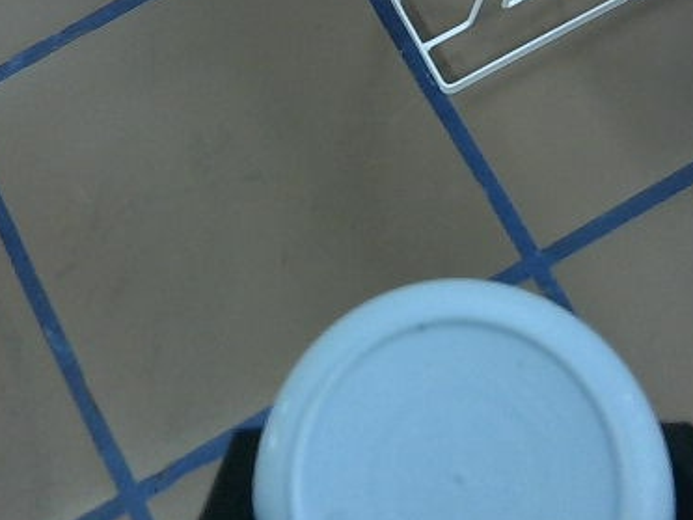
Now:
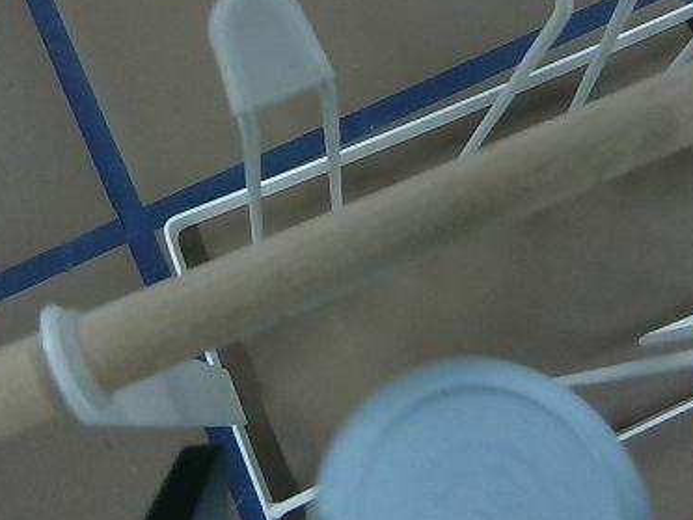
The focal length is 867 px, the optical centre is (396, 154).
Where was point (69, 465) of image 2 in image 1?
[297, 38]
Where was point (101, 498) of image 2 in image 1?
[319, 54]
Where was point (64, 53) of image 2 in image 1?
out of view
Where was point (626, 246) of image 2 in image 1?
out of view
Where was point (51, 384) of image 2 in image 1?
out of view
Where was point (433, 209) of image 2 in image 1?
out of view
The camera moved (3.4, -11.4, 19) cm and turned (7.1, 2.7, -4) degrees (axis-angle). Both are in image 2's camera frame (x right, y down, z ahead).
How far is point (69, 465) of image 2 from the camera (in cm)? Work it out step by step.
Same point in image 1: (297, 38)
Lens distortion: small
Corrected for the turn = (297, 38) rotated by (-7.1, -2.7, 4) degrees = (261, 138)
Shift in y = 138 − 465 = -327 px
Pixels from centre = 138 − 154 = -16 px
Depth = (focal length × move down − pixels from centre × move ahead) / shift = (867 × (-11.4) − (-16) × 19) / (-327) = (-9883.8 − (-304)) / (-327) = -9579.8 / (-327) = 29.3 cm
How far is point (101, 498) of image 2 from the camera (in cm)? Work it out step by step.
Same point in image 1: (319, 54)
Lens distortion: small
Corrected for the turn = (319, 54) rotated by (-7.1, -2.7, 4) degrees = (282, 155)
Shift in y = 155 − 498 = -343 px
Pixels from centre = 155 − 154 = 1 px
Depth = (focal length × move down − pixels from centre × move ahead) / shift = (867 × (-11.4) − 1 × 19) / (-343) = (-9883.8 − 19) / (-343) = -9902.8 / (-343) = 28.9 cm
